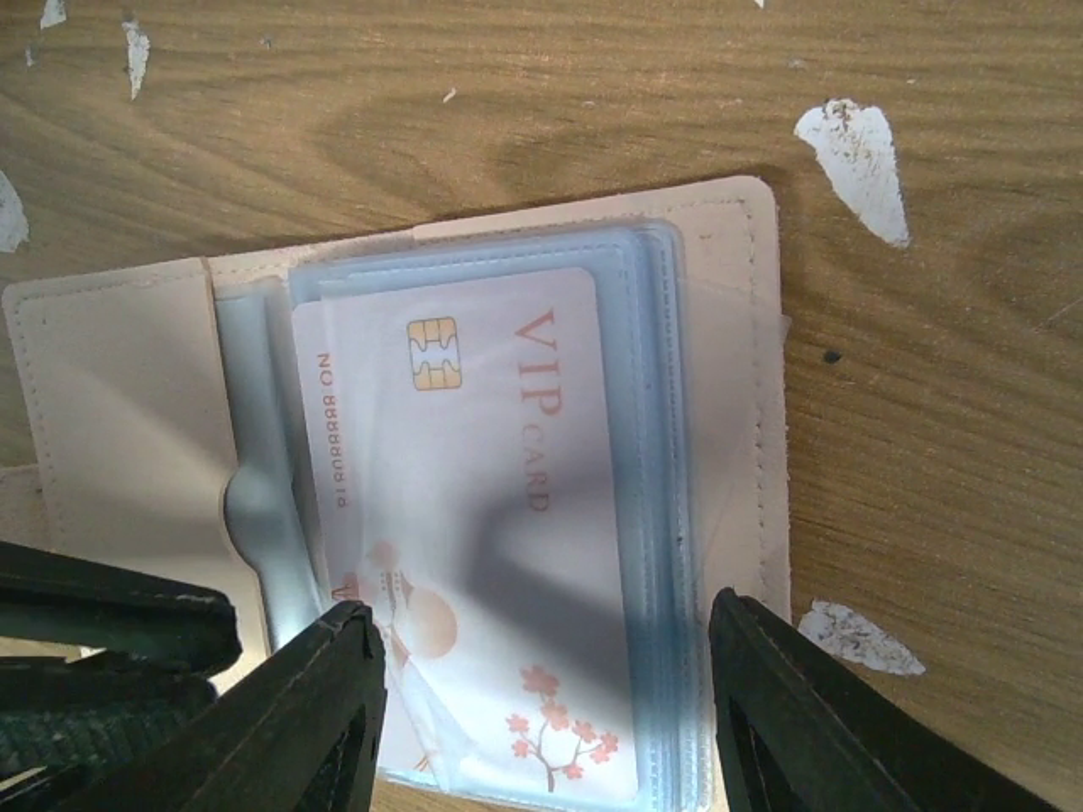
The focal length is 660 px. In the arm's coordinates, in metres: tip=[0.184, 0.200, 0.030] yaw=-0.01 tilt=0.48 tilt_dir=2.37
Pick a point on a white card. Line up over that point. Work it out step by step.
White card: pixel (461, 432)
Spot straight below the gripper: (570, 607)
Offset right in the picture ≈ -0.017 m
Offset up in the picture ≈ 0.028 m
Picture right, in the arm's axes = (cos(yaw), sin(yaw)) = (cos(-0.01), sin(-0.01)) = (1.000, -0.010)
Picture up, in the arm's axes = (-sin(yaw), cos(yaw)) = (0.010, 1.000)
Move = offset right × picture right + offset up × picture up = -0.017 × (1.000, -0.010) + 0.028 × (0.010, 1.000) = (-0.017, 0.028) m
New position = tip + move = (0.184, 0.200) + (-0.017, 0.028) = (0.167, 0.228) m
Distance to move = √((-0.017)² + 0.028²) = 0.033 m
Lined up before the move (within 0.02 m)? 0.033 ≥ 0.02, so no
